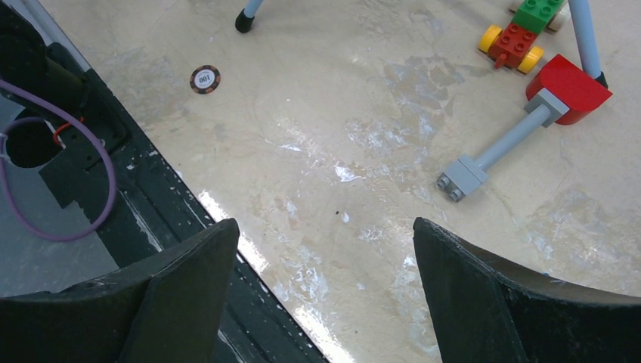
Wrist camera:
Input: Relative to the red block at (x=562, y=77), is the gripper on the right or the left in this photo?
Options: left | right
Output: left
Input: Horizontal direction for moving the small round token to the red block at (x=562, y=77)? (left/right)
Options: left | right
Output: right
